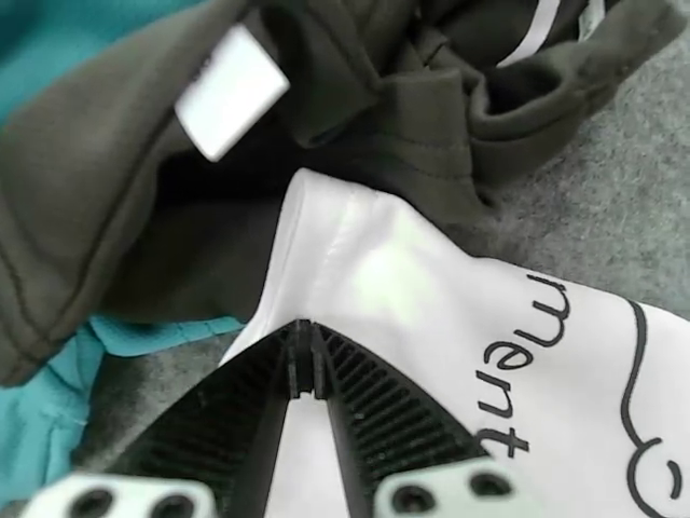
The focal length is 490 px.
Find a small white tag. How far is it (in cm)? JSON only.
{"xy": [238, 85], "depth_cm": 6.9}
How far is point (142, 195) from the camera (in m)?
0.075
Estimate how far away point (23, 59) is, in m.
0.091
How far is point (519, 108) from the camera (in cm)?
8.6
